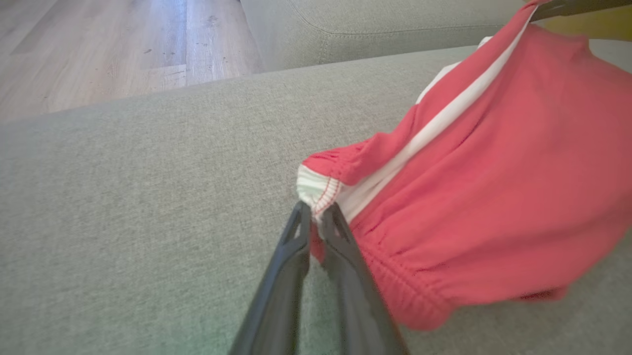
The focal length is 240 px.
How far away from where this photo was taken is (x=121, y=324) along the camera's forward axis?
0.321 feet

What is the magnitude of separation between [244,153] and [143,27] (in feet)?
4.460

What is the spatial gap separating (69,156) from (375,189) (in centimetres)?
20.2

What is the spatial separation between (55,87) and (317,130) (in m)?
1.137

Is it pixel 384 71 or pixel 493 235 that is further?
pixel 384 71

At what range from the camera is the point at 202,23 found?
109.2 centimetres

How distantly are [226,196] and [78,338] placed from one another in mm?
86

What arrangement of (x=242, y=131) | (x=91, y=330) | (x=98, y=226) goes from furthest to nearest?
(x=242, y=131), (x=98, y=226), (x=91, y=330)

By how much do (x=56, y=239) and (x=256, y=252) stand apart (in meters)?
0.107

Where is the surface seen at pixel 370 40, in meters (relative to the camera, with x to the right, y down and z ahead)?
(0.086, -0.236, 0.380)

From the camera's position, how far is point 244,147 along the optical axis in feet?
0.523

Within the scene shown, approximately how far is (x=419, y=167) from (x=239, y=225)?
102 millimetres

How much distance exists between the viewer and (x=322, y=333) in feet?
0.320

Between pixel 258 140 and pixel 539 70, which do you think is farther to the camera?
pixel 539 70

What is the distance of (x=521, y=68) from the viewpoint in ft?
0.613

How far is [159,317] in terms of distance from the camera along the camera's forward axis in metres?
0.100

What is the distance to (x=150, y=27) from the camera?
1.052 meters

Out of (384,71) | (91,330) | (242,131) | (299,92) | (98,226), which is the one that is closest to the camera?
(91,330)

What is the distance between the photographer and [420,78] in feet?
0.733

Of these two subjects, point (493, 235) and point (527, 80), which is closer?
point (493, 235)

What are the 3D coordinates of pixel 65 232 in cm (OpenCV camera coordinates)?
(-13.2, 2.4, 12.2)

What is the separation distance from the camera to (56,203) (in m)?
0.133

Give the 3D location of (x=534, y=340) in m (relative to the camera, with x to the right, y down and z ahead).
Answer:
(0.094, 0.066, 0.098)
